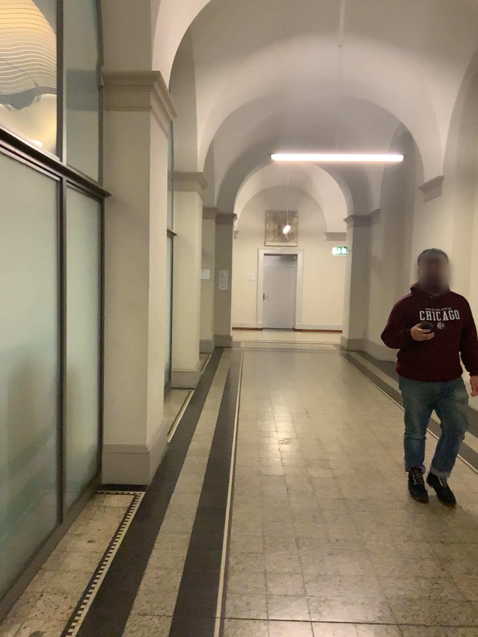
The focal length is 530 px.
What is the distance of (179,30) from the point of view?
14.2ft

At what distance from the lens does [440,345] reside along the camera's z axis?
3.74m

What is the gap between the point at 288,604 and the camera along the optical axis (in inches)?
100

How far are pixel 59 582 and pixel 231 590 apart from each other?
2.85ft

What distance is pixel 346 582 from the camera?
275cm

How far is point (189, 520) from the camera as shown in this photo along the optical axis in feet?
11.1

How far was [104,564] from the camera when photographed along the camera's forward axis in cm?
284

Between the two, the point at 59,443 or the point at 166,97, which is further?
the point at 166,97

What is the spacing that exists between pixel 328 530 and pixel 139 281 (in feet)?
7.11

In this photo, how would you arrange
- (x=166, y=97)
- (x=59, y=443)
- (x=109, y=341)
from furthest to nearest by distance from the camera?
(x=166, y=97)
(x=109, y=341)
(x=59, y=443)

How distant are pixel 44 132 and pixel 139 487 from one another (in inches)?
99.2

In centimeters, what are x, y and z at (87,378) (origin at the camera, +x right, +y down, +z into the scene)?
(-113, 50, 397)

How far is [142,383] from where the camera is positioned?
403cm

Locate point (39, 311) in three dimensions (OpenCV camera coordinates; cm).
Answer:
(-104, 0, 277)

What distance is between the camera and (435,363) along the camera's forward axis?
148 inches

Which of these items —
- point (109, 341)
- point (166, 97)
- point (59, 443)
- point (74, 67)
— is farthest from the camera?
point (166, 97)

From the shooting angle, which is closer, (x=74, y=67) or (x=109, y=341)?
(x=74, y=67)

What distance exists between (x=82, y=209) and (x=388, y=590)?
2942mm

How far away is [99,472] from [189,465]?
0.73m

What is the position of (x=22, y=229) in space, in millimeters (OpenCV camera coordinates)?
(-1040, -399, 2551)

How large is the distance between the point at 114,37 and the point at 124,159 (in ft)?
2.72

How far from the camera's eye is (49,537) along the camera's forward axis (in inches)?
122
